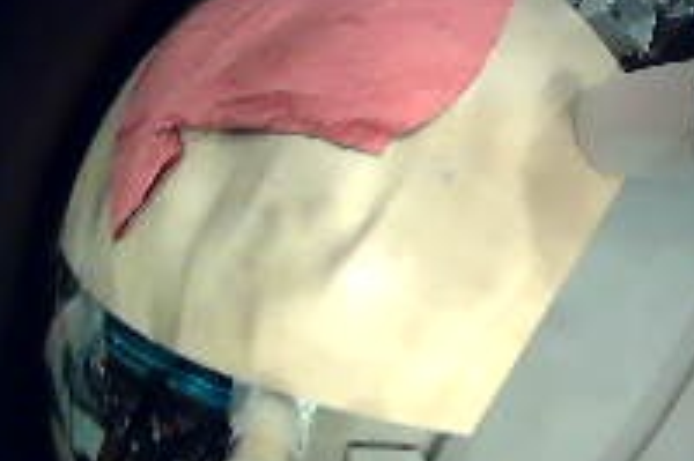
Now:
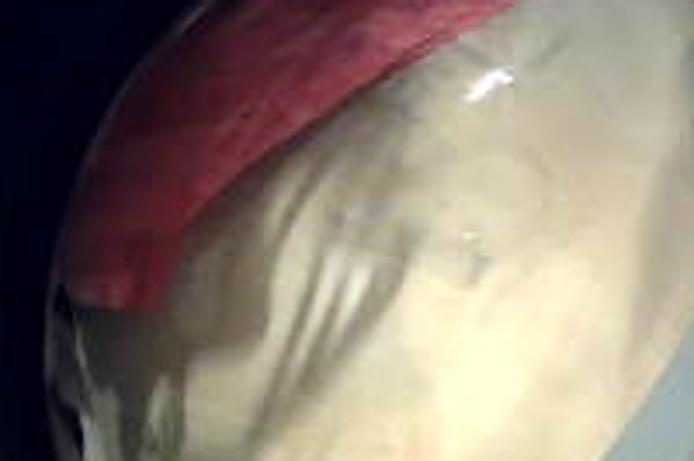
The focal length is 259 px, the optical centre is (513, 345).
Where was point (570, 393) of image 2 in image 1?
[498, 240]
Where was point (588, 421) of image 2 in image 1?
[516, 267]
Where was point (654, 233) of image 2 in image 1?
[532, 169]
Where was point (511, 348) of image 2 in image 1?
[464, 206]
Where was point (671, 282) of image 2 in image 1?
[556, 195]
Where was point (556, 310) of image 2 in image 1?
[481, 195]
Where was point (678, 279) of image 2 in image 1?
[563, 194]
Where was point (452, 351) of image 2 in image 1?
[442, 202]
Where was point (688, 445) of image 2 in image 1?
[651, 367]
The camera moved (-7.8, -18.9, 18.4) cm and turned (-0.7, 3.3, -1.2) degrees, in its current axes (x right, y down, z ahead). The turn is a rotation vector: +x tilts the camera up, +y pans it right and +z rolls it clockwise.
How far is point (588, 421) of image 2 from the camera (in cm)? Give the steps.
In image 1: (516, 267)
Lens distortion: small
With the camera's turn undone = (516, 267) rotated by (0.7, -3.3, 1.2) degrees = (503, 263)
Disparity in y = 263 − 421 = -158 px
Pixels from centre = 263 − 345 = -82 px
Depth = (focal length × move down − pixels from centre × move ahead) ÷ disparity = (259 × (-18.9) − (-82) × 18.4) ÷ (-158) = (-4895.1 − (-1508.8)) ÷ (-158) = -3386.3 ÷ (-158) = 21.4 cm
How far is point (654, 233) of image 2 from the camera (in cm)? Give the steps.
In image 1: (532, 169)
Lens distortion: too large to triangulate
Depth ≈ 14.9 cm
